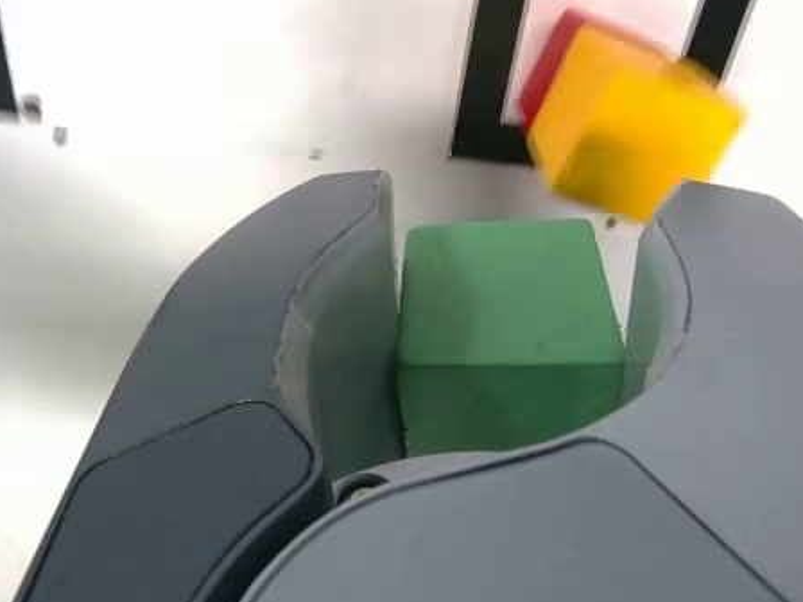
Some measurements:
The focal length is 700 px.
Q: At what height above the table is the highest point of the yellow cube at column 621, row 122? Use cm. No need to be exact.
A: ~9 centimeters
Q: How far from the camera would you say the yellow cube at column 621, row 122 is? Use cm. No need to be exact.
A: ~18 centimeters
